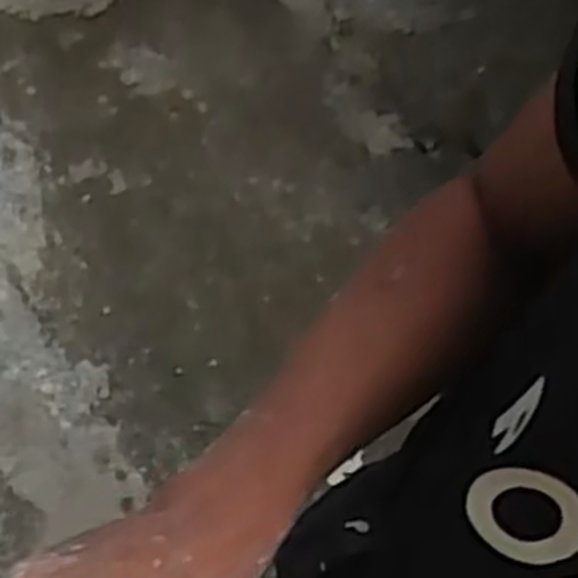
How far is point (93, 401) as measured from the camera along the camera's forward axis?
1.694 meters

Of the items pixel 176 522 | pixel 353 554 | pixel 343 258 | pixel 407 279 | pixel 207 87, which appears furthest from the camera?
pixel 207 87

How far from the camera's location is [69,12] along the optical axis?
7.015 ft

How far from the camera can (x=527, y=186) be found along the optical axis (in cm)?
44.9

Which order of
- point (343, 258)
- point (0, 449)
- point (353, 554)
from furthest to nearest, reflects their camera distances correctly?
1. point (343, 258)
2. point (0, 449)
3. point (353, 554)

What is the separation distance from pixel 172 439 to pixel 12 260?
0.462 meters

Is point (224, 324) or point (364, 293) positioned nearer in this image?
point (364, 293)

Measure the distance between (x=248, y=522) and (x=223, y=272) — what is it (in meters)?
1.419

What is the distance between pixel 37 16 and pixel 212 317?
2.569 ft

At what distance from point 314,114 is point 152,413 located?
0.686 meters

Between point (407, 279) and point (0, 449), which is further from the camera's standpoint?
point (0, 449)

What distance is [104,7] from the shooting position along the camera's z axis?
84.29 inches

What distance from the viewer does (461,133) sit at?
194.0 cm

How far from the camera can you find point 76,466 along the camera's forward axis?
163.6 cm

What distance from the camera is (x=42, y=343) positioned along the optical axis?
1.756 meters

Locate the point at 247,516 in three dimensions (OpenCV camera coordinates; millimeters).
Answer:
(-16, 91, 410)

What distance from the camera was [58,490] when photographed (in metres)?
1.614

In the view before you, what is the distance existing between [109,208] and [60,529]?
0.623 metres

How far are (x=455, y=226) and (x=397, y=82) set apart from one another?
5.244ft

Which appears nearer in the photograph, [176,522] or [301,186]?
[176,522]

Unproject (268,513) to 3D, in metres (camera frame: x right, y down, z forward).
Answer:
(-0.008, 0.091, 0.414)

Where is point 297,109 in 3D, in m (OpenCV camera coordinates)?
(0.009, -0.332, 2.035)

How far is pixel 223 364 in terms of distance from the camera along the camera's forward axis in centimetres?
174.7
